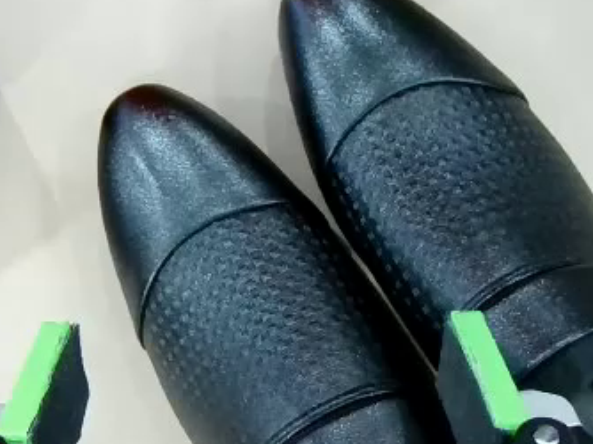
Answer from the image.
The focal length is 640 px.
### From the viewpoint of this shot, is the point at (396, 290) under 47 cm away?
yes

### Tell me how far it is between the point at (396, 290) and the point at (23, 425). (in centimeters)
12.6 cm

### Would the point at (183, 395) be more than 50 cm from the camera in this shot?
no

### The point at (23, 425) is how far from the camera? (in centimeters)
10.2 cm

### Length of the straight line joining the point at (242, 407) and the point at (496, 434)? (in centimeters)
10.2 cm

